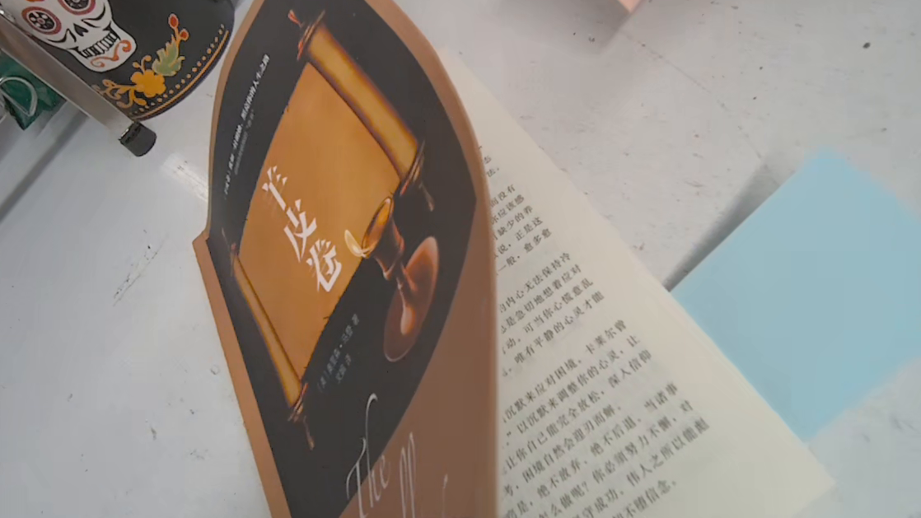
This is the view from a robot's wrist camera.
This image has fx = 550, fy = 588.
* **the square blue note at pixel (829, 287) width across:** 68 mm
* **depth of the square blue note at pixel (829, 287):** 164 mm
